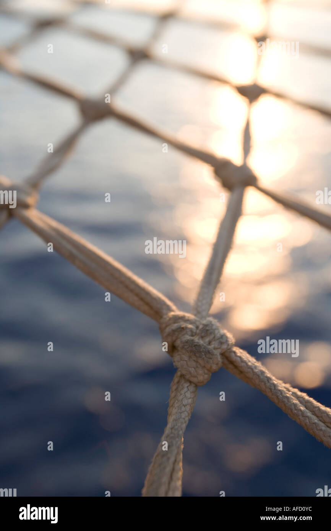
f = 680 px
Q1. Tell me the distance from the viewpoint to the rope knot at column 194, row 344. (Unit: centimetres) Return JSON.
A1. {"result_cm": 36.3}

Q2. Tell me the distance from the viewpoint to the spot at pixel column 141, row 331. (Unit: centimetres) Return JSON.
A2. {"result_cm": 48.0}

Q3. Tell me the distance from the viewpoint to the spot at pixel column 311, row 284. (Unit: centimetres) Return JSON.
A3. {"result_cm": 53.0}

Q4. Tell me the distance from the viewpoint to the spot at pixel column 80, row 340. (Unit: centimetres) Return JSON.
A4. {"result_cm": 47.0}

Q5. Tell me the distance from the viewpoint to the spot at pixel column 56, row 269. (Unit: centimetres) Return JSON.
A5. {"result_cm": 52.3}

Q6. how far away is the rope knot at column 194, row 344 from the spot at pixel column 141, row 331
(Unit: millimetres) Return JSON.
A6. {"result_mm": 121}

